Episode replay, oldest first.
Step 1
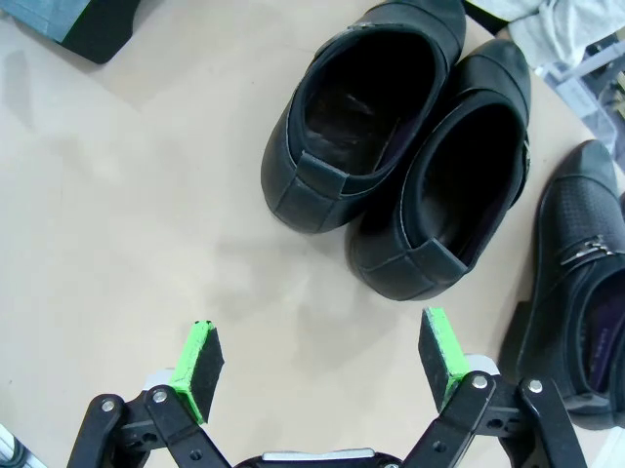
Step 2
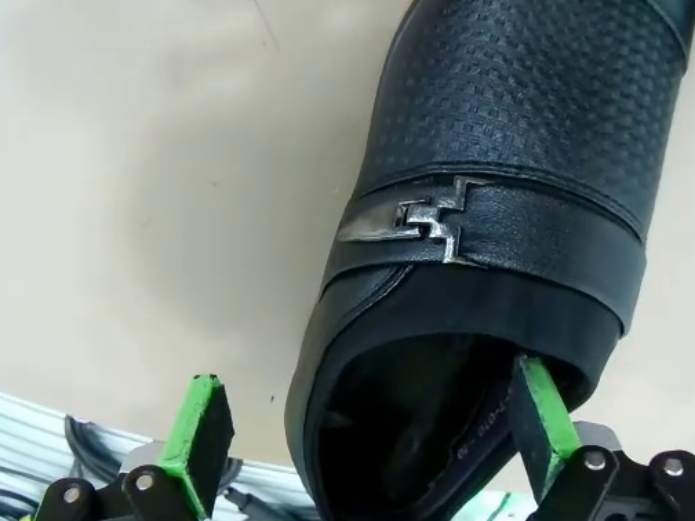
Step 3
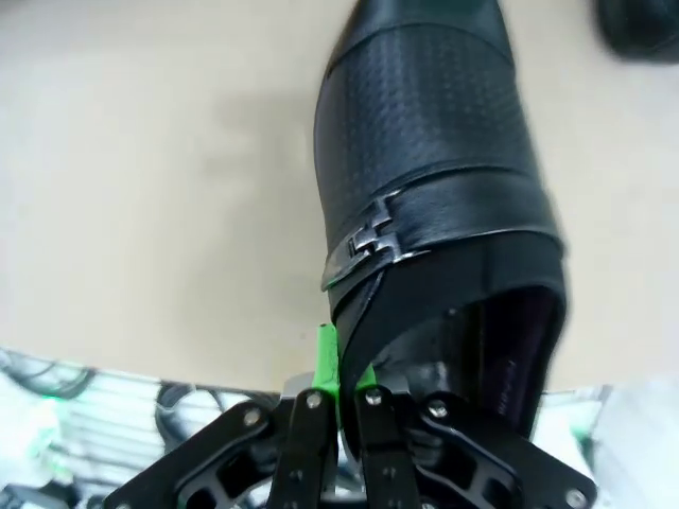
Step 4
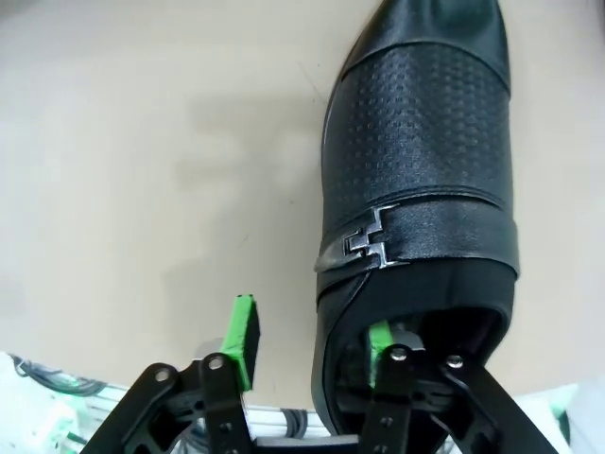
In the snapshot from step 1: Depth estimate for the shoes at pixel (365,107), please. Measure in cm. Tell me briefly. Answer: 23.7 centimetres.
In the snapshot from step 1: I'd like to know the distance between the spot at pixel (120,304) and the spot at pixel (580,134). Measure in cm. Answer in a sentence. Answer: That's roughly 47.4 centimetres.
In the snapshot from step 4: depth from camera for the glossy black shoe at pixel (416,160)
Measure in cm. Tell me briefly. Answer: Close to 12.3 centimetres.
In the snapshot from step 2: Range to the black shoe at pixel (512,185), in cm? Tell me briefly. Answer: Roughly 11.7 centimetres from the viewpoint.
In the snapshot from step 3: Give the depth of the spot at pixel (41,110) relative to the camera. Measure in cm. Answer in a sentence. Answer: It's 19.3 centimetres away.
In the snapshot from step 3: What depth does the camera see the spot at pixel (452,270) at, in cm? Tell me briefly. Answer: Approximately 10.3 centimetres.
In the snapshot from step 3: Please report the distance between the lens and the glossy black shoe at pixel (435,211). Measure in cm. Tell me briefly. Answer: Maybe 10.8 centimetres.
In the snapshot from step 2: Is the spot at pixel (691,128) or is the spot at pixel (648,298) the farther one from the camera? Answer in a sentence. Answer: The spot at pixel (648,298) is farther.
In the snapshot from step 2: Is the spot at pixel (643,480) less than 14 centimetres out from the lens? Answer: Yep.
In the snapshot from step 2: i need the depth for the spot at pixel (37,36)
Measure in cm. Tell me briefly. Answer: Close to 15.8 centimetres.
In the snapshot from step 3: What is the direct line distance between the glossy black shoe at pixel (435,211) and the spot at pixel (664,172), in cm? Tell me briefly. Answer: Roughly 28.9 centimetres.
